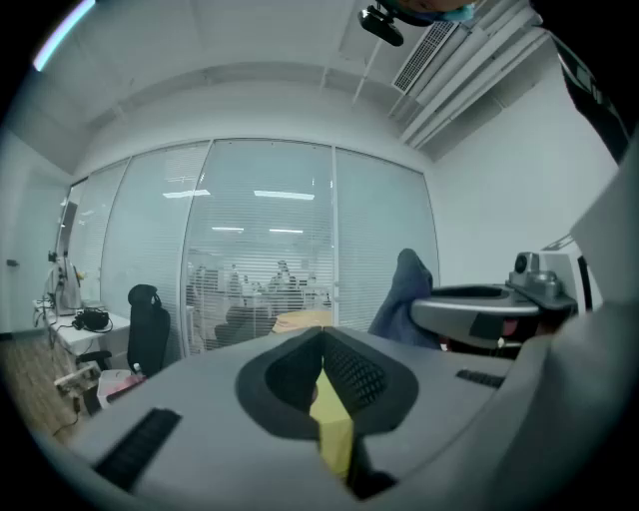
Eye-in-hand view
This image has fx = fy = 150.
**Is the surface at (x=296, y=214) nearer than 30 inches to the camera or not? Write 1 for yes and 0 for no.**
0

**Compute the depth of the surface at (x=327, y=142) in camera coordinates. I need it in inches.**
Somewhere near 46.1 inches.

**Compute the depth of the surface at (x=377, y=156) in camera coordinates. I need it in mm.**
That's 1264 millimetres.

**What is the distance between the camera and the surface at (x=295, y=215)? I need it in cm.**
The depth is 104.2 centimetres.

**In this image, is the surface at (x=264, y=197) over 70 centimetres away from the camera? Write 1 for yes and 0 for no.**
1

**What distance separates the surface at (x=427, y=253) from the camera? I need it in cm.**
Looks like 124.4 centimetres.

